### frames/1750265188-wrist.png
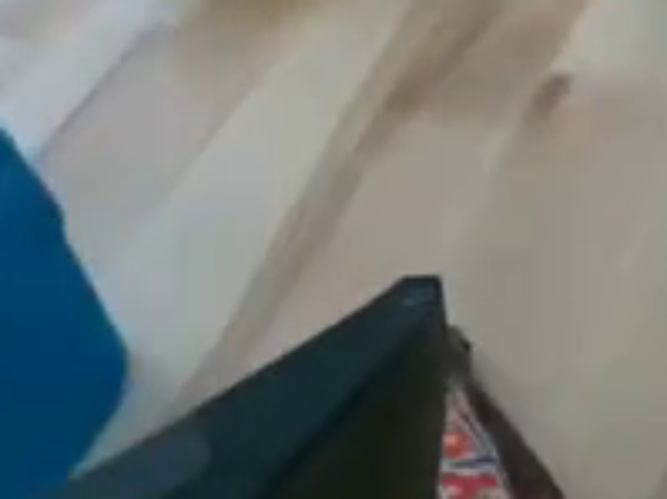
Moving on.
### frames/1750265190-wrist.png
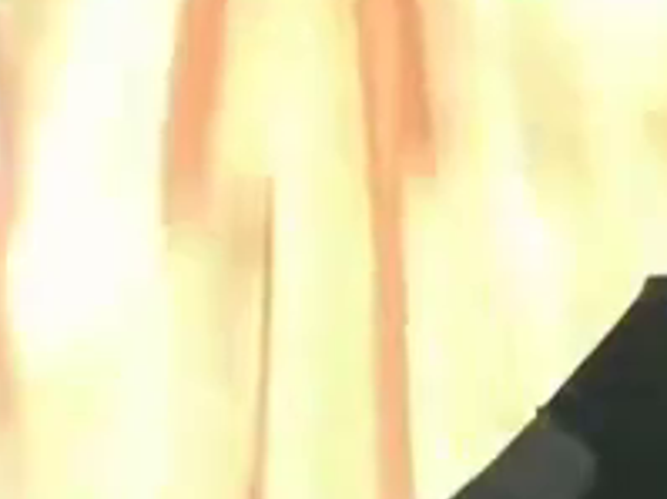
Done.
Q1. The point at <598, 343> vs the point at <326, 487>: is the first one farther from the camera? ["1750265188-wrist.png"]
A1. Yes

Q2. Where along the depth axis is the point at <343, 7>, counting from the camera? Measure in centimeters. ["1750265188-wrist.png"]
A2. Roughly 34.7 cm

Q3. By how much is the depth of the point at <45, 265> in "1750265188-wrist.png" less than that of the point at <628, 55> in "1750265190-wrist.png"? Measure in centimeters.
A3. 16.2 cm

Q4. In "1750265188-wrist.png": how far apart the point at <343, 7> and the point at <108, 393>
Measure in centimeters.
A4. Roughly 14.2 cm

